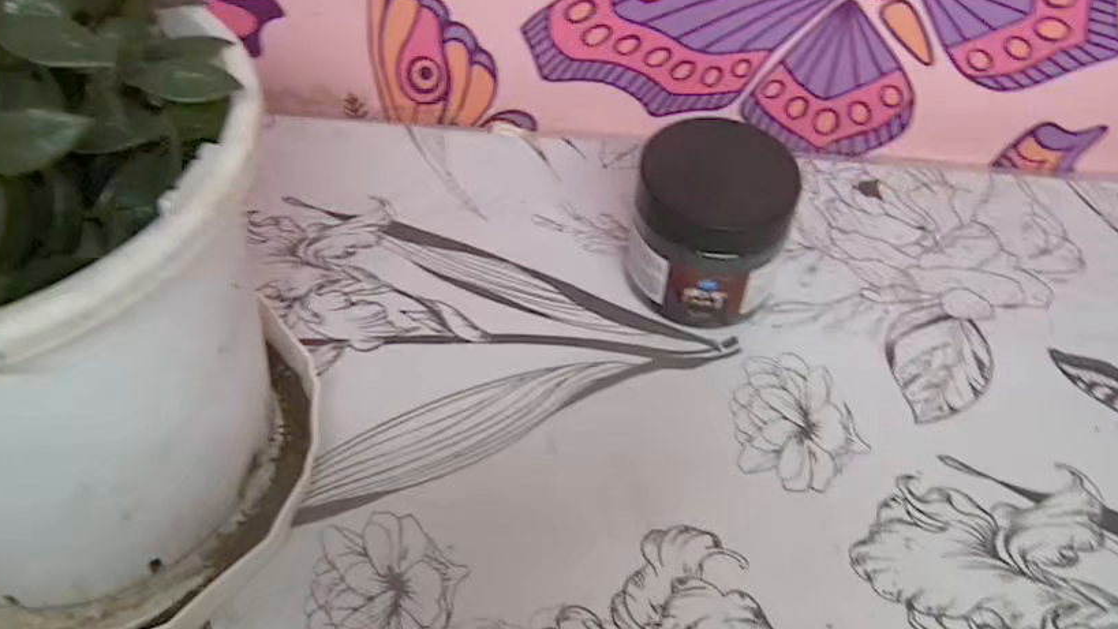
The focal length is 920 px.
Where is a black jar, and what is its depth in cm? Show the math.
Position in the image: (720, 172)
Edge pixels: (698, 325), (727, 121)
Apparent span = √((727 - 698)² + (325 - 121)²) = 206 px
Actual span ≈ 8.3 cm
Distance = focal length × actual span / apparent span = 920 × 8.3 / 206 = 37.1 cm
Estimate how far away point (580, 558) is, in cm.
32.7
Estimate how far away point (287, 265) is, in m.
0.414
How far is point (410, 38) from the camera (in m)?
0.486
